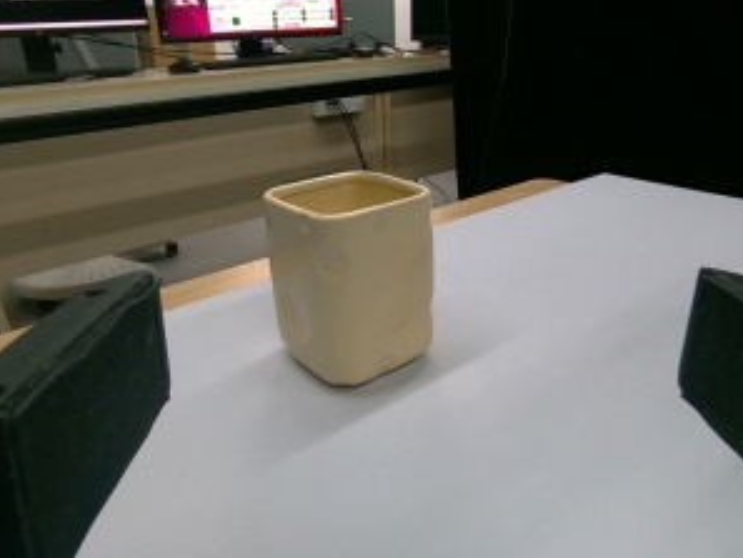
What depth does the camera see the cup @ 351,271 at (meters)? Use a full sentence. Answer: Measured from the camera, the cup @ 351,271 is 0.284 m away.
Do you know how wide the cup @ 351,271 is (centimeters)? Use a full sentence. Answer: The cup @ 351,271 is roughly 9.4 cm across.
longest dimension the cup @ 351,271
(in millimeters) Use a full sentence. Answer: The length of the cup @ 351,271 is about 136 mm.
